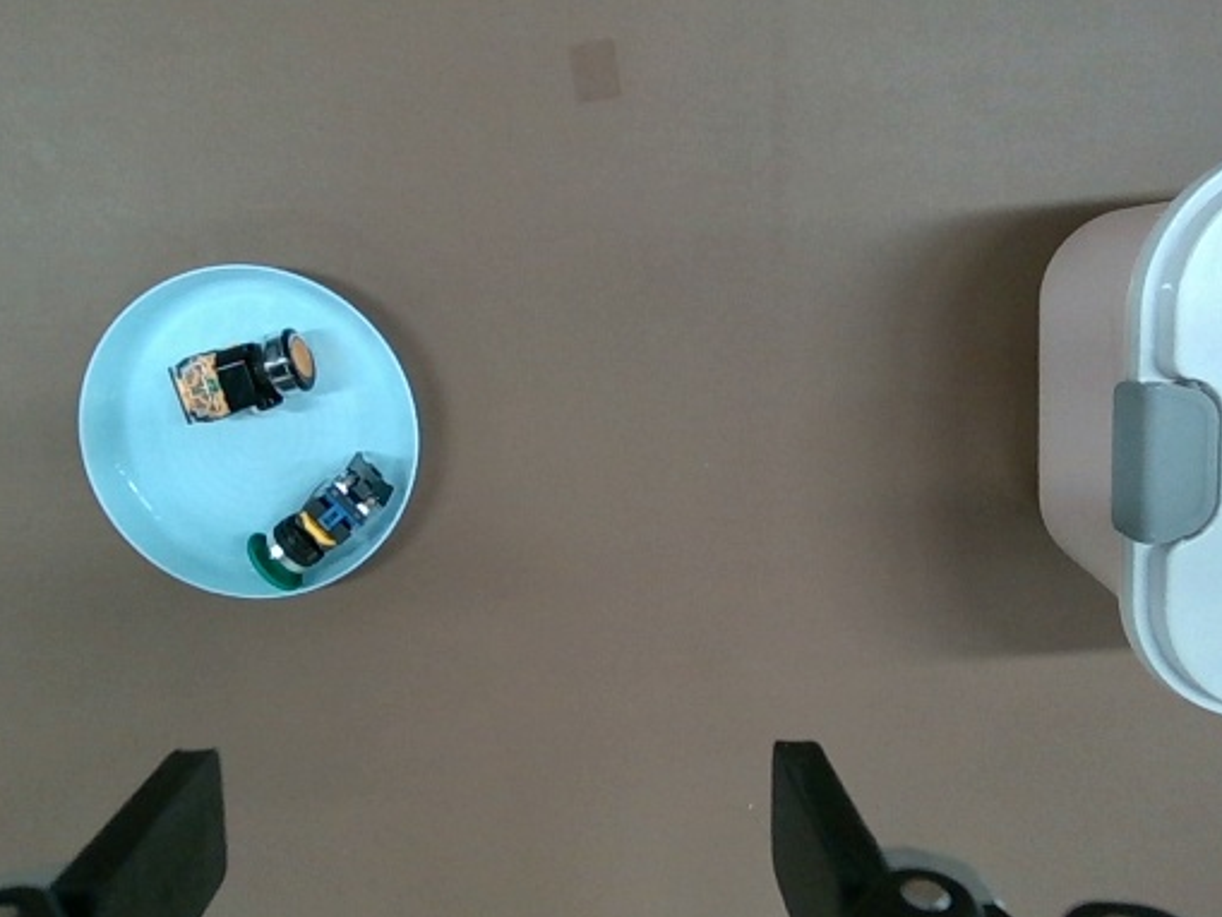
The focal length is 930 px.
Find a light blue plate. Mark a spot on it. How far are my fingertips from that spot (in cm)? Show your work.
Where the fingertips would meet: at (503, 763), depth ≈ 16.4 cm
Light blue plate: at (183, 490), depth ≈ 52.8 cm
Ahead = object depth − fingertip depth = 52.8 − 16.4 = 36.4 cm
Right of the fingertips ≈ -20.5 cm
Down from the fingertips ≈ -1.7 cm
Distance = √(ahead² + right² + down²) = √(36.4² + (-20.5)² + (-1.7)²) = 41.8 cm
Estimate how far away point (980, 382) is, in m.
0.514
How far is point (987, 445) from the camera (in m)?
0.520
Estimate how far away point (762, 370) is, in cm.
51.4
